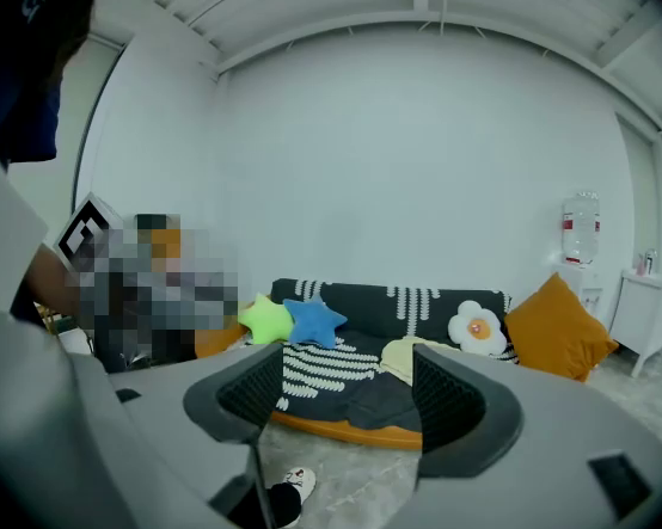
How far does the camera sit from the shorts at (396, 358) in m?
It's 0.8 metres away.

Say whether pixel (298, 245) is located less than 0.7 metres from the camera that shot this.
no

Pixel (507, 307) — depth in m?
0.8 metres.

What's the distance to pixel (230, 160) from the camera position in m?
1.3 metres.

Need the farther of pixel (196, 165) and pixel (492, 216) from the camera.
Pixel (196, 165) sits farther back.

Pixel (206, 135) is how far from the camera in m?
It's about 1.3 metres away.

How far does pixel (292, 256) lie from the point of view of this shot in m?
The camera is 1.2 metres from pixel (292, 256).

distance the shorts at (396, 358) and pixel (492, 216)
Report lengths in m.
1.0 metres

